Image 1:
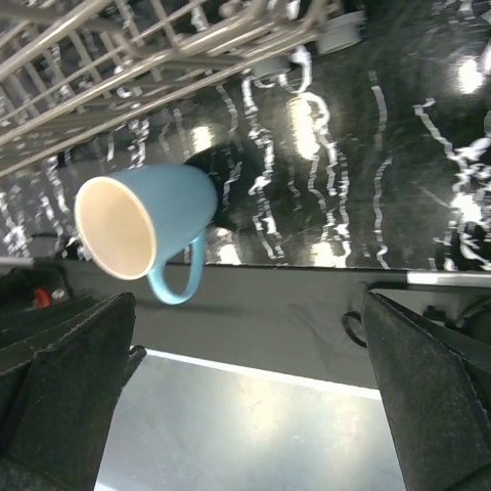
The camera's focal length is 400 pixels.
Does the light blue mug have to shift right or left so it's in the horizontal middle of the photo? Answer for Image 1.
right
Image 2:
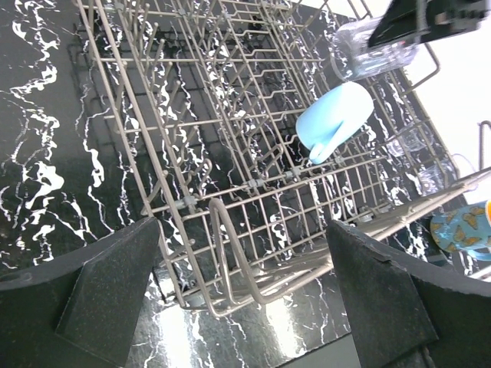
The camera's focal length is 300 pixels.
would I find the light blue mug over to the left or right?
right
